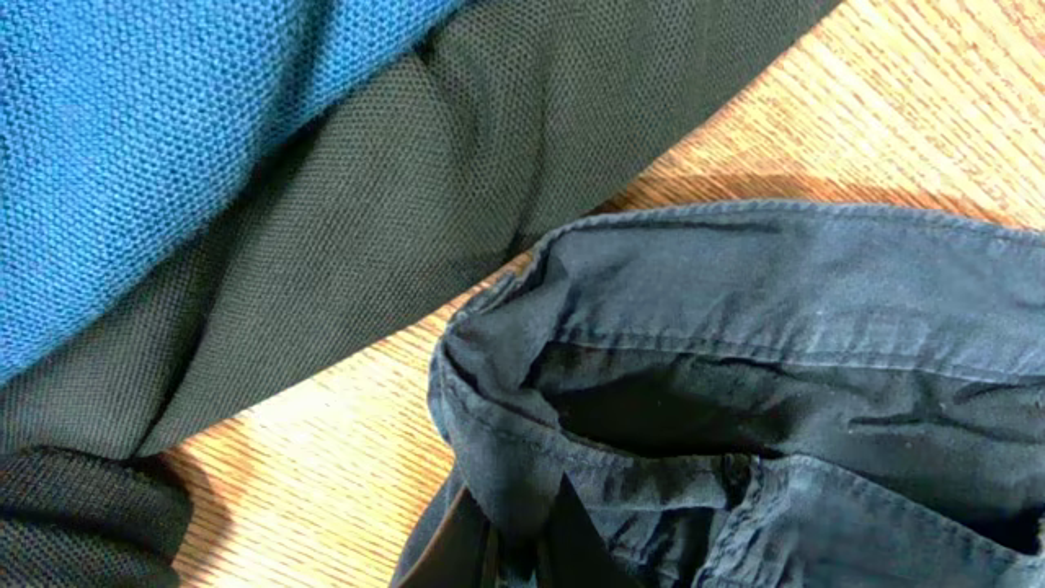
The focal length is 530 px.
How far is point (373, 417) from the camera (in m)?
0.122
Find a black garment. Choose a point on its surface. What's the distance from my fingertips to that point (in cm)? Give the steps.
Where the fingertips would meet: at (518, 482), depth ≈ 9.5 cm
Black garment: at (513, 121), depth ≈ 8.4 cm
Forward = object depth − fingertip depth = 8.4 − 9.5 = -1.1 cm
Right of the fingertips ≈ -0.1 cm
Down from the fingertips ≈ -6.1 cm
Distance = √(forward² + right² + down²) = √((-1.1)² + (-0.1)² + (-6.1)²) = 6.2 cm
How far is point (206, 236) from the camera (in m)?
0.086
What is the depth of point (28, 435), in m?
0.098
